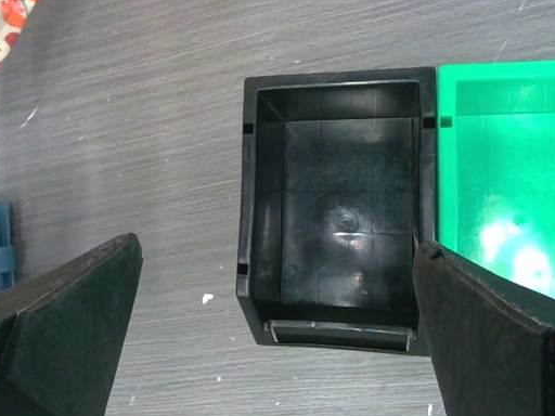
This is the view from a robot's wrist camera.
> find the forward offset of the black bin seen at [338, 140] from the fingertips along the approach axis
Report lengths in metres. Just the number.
0.184
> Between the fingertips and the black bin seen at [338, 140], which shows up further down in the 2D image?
the fingertips
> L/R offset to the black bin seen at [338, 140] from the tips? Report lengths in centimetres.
right 4.6
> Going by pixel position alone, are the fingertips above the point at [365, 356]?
yes
